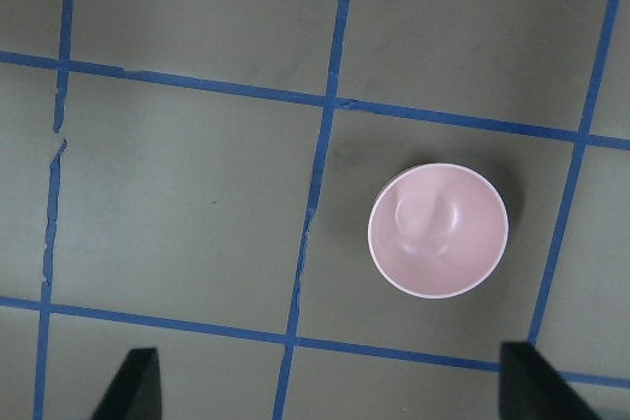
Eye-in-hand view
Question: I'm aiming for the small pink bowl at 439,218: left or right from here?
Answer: Hmm, right.

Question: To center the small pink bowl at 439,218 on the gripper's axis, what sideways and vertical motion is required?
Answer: Shift 131 mm to the right and 38 mm down.

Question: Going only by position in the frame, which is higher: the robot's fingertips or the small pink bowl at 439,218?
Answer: In the frame, the small pink bowl at 439,218 appears higher than the robot's fingertips.

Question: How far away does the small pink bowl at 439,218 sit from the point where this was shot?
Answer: Maybe 528 mm.

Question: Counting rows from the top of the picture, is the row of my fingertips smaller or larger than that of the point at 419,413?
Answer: The row number is smaller for the fingertips.

